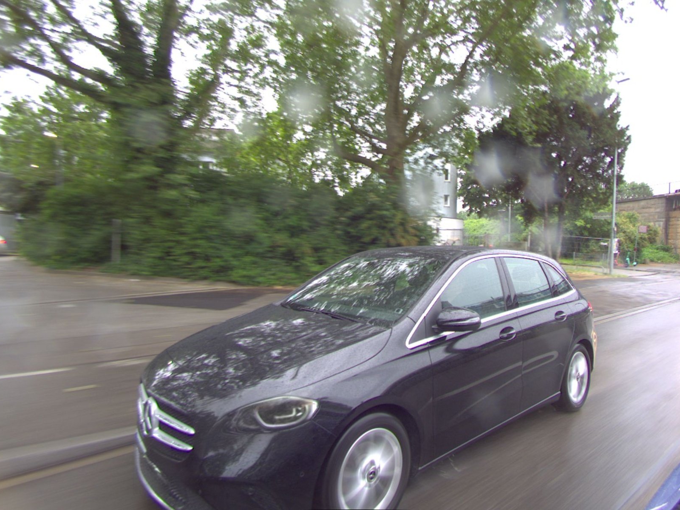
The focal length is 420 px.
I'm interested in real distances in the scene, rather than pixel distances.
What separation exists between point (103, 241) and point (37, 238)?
12.1 ft

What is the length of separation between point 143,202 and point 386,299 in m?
11.8

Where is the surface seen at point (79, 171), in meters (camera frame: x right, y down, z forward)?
(-12.62, -3.92, 21.07)

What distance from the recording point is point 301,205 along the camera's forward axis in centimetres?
1630

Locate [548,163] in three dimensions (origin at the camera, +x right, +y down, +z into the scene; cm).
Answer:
(1096, -462, 2168)

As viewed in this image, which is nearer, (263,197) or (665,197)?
(263,197)

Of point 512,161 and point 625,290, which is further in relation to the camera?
point 512,161

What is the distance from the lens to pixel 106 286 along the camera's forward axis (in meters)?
12.2

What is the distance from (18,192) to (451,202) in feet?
131

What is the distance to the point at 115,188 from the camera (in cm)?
1409

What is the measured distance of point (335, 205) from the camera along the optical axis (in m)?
15.4

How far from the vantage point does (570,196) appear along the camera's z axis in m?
22.2

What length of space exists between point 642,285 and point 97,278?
19.9m

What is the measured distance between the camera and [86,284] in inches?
491

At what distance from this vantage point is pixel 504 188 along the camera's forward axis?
81.7 feet

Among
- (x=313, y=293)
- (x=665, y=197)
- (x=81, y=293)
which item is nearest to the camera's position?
(x=313, y=293)

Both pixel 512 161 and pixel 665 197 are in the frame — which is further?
pixel 665 197

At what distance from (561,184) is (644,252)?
53.6ft

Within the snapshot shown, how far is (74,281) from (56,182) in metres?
10.7

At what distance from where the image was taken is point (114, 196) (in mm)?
14309

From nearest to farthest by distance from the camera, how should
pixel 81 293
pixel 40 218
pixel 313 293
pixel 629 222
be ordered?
pixel 313 293, pixel 81 293, pixel 40 218, pixel 629 222

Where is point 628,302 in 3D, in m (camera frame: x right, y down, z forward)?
(8.14, 1.29, 11.54)

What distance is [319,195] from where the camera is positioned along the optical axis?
650 inches
